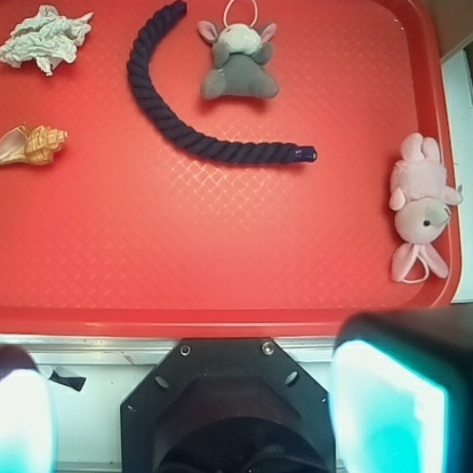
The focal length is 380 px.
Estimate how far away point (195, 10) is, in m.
0.316
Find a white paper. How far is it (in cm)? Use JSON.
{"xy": [43, 37], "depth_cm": 28.7}
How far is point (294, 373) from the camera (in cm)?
26.6
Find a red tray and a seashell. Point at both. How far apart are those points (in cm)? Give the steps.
Red tray: at (191, 280), depth: about 29.0 cm
Seashell: at (23, 147), depth: about 27.3 cm
Difference in the image plane: about 15.8 cm
Depth difference = 29.0 - 27.3 = 1.7 cm
Distance = sqrt(difference in the image plane^2 + depth difference^2) = sqrt(15.8^2 + 1.7^2) = 15.9 cm
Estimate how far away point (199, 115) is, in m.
0.304
